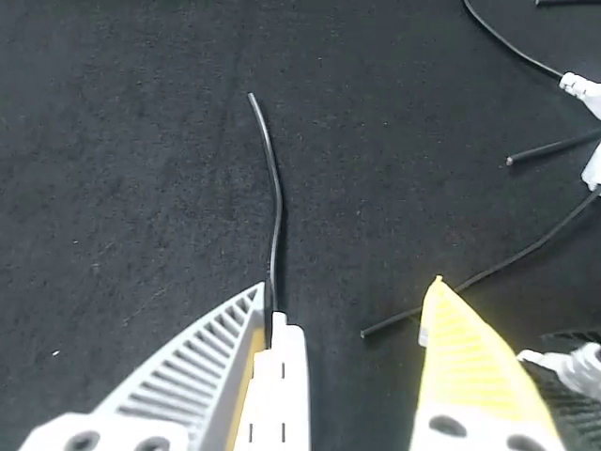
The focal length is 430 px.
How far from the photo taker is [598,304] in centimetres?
18.7

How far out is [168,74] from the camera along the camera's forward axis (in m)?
0.26

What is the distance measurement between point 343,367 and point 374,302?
0.03 metres

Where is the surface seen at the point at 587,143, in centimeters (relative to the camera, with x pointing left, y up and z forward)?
(-15.5, 4.0, 22.3)

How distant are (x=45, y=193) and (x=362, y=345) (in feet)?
0.58

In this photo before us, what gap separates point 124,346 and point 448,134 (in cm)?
19.2

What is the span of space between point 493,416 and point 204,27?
0.27m

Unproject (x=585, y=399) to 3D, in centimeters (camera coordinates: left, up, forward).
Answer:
(-8.9, -5.4, 12.9)

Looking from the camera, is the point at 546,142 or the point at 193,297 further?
the point at 546,142

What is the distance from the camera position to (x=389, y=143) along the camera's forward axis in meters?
0.23

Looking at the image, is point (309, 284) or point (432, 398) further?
point (309, 284)

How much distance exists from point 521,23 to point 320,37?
124 millimetres

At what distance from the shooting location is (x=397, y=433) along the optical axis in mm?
169

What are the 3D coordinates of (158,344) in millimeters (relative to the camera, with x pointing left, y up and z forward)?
(58, -54, 187)

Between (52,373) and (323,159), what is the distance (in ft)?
0.53

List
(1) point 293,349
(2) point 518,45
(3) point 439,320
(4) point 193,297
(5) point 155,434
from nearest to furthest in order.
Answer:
(5) point 155,434, (3) point 439,320, (1) point 293,349, (4) point 193,297, (2) point 518,45

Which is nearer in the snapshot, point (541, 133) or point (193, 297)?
point (193, 297)

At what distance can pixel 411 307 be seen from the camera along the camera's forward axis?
0.622ft

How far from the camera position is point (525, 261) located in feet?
0.65

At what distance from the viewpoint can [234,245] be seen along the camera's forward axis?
0.677 ft

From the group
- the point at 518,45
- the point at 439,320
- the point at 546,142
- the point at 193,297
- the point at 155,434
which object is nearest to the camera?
the point at 155,434

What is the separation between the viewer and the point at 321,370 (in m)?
0.18

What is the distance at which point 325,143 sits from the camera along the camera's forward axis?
0.758ft
